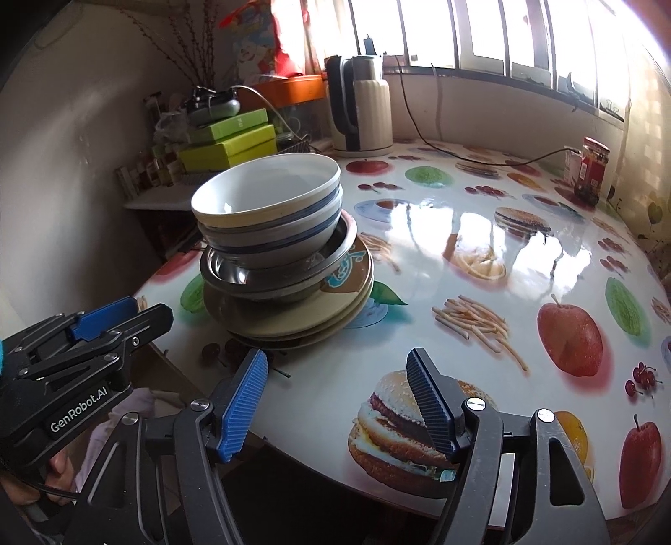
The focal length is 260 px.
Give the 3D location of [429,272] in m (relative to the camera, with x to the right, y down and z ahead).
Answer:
(0.090, -0.012, 0.235)

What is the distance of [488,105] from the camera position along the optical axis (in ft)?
1.53

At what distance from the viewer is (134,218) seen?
79.3 cm

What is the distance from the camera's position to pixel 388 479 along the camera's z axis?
0.12 meters

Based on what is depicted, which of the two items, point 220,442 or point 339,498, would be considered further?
point 339,498

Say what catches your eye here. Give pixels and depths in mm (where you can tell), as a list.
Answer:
- red-lidded jar (591, 171)
- tabletop (482, 259): 237 mm

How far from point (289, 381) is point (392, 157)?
1.636 ft

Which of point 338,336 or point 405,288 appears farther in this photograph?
point 405,288

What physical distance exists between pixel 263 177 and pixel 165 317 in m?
0.14

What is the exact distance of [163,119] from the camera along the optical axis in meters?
0.53

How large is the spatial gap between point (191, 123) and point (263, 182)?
48.8 cm

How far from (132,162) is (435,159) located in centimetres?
107.0

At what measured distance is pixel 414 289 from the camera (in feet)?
0.73

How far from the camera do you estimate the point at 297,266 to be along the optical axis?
168 mm

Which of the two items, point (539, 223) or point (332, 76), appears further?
point (332, 76)

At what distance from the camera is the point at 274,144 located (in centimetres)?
55.2

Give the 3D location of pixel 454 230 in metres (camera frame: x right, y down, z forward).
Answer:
(0.142, -0.065, 0.280)

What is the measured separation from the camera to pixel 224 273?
189mm
